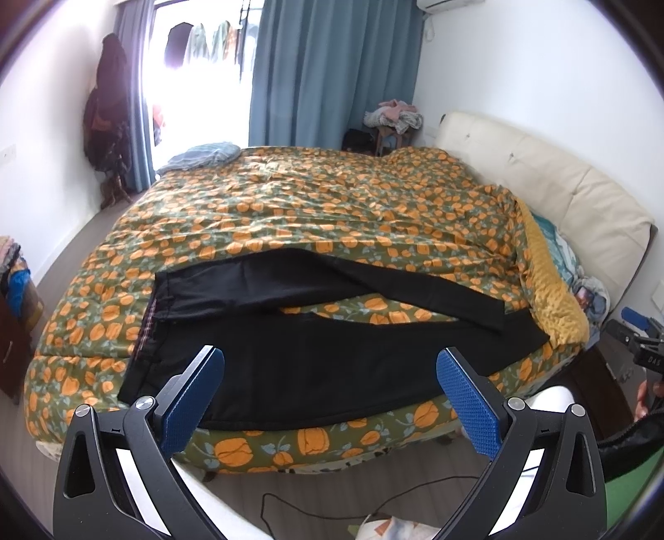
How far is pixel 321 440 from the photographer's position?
0.318 m

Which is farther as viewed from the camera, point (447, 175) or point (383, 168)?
point (383, 168)

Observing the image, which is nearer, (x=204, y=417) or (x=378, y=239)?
(x=204, y=417)

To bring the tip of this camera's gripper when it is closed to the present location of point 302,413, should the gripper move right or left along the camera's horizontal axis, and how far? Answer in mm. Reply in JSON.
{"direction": "left", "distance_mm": 37}

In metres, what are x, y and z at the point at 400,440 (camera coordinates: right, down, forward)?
(0.117, 0.268, 0.341)

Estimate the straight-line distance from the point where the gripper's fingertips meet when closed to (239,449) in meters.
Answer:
0.292

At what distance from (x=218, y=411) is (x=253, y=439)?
0.066 m

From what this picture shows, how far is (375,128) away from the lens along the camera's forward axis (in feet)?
7.682

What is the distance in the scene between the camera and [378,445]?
0.333 metres

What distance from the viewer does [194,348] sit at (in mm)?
389

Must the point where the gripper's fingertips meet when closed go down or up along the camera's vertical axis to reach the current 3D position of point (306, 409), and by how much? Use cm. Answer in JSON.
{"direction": "down", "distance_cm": 16.4}

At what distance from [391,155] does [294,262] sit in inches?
56.66

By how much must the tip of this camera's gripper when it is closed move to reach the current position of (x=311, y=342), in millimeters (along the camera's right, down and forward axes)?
(-29, 86, 311)

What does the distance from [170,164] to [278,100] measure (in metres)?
1.396

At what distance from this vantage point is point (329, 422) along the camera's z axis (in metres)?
0.332

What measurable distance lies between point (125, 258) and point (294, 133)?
7.223ft

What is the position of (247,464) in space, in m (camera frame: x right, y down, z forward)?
(-0.115, 0.272, 0.280)

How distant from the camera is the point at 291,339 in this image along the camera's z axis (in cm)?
44.1

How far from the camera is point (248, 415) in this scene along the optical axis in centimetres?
31.7

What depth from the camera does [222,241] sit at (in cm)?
65.7

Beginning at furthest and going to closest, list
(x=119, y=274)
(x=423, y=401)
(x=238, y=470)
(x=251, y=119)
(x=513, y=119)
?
(x=251, y=119), (x=513, y=119), (x=119, y=274), (x=423, y=401), (x=238, y=470)

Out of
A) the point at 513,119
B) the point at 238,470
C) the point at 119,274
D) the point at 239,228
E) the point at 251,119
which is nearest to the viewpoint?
the point at 238,470

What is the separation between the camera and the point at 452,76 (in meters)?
1.511

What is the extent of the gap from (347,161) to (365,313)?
4.122 ft

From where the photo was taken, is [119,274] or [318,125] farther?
[318,125]

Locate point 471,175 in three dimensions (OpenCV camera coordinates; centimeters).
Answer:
(86.3, -59.8, 128.7)

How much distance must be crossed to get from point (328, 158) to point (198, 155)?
2.612 feet
